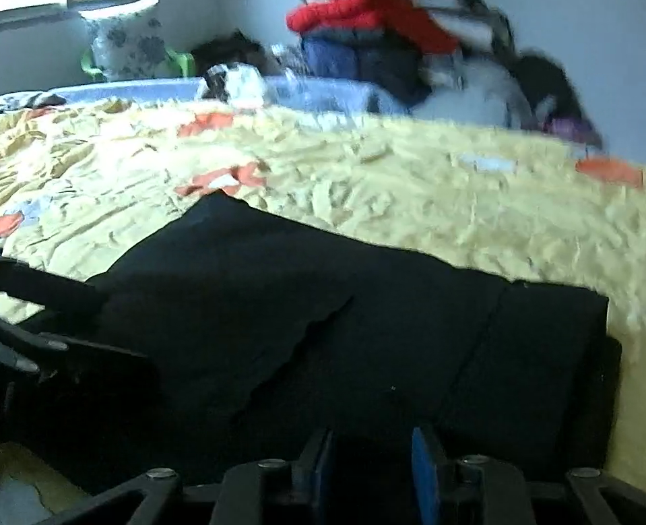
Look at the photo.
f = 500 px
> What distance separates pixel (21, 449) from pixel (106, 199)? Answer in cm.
The distance is about 32 cm.
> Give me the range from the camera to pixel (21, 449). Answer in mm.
It's about 169 mm away.
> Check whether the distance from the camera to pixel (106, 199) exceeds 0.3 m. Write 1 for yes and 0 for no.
1
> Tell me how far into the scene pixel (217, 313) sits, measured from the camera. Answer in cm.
22 cm, roughly.
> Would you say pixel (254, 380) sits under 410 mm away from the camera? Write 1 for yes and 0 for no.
1
